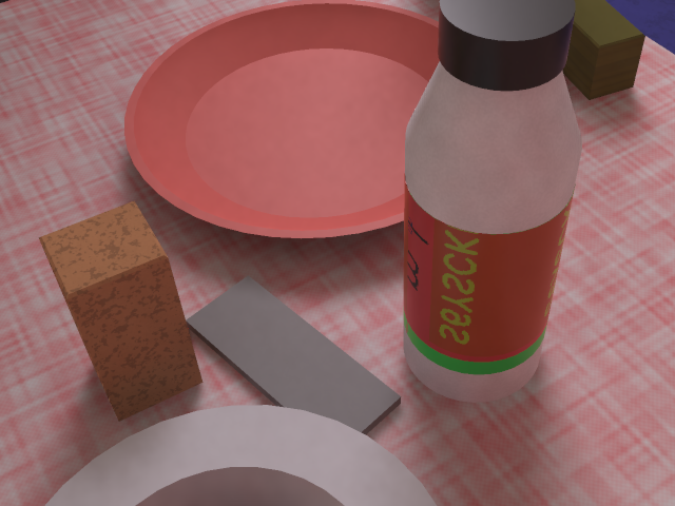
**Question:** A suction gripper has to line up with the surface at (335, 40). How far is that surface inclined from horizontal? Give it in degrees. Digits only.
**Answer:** 30

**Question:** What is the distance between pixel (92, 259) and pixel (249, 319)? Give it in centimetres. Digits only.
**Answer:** 7.0

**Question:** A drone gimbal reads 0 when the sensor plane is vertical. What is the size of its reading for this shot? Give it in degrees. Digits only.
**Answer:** 47

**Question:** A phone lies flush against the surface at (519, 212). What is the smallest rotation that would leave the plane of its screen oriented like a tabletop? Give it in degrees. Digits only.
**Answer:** 90

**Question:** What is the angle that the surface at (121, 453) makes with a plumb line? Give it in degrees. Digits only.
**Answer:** 90

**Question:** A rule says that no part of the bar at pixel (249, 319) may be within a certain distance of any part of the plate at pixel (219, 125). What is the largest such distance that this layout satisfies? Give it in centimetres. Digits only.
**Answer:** 1.5

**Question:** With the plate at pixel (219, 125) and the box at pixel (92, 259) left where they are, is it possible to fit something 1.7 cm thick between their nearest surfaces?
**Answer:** Yes.

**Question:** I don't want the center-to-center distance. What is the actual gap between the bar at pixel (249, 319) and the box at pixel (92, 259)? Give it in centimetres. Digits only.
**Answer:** 0.4

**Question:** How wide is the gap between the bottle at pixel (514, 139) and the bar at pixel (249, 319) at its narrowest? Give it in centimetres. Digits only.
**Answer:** 1.0

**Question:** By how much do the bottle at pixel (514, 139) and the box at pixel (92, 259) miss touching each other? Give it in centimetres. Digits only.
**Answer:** 6.5

